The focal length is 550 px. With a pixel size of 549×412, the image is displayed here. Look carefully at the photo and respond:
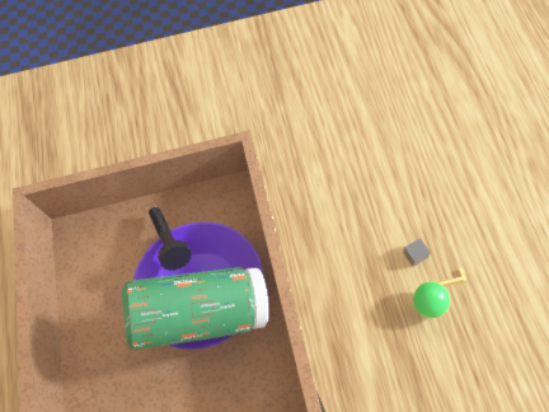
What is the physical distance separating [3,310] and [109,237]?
0.516 feet

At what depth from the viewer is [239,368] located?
64.3 cm

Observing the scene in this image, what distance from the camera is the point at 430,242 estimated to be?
68.8cm

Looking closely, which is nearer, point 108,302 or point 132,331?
point 132,331

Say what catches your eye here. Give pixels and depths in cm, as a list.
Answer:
- ball (431, 299): 61.4 cm
- bolt (170, 249): 64.7 cm
- block (416, 252): 66.3 cm
- jar (193, 307): 56.5 cm

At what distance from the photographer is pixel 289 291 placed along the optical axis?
60.1 centimetres

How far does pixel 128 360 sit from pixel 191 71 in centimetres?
43.1

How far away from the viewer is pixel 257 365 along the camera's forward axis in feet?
2.10

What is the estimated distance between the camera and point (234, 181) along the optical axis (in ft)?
2.47

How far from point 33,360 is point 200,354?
0.18 metres

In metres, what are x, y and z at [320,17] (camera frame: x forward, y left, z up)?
(0.868, -0.073, 0.295)

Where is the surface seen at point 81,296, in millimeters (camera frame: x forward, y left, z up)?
(704, 241, -114)

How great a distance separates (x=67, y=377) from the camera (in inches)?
26.05

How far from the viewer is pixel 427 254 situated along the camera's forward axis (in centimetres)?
66.4

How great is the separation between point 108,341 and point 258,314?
20.9 centimetres

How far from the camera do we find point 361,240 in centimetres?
69.9
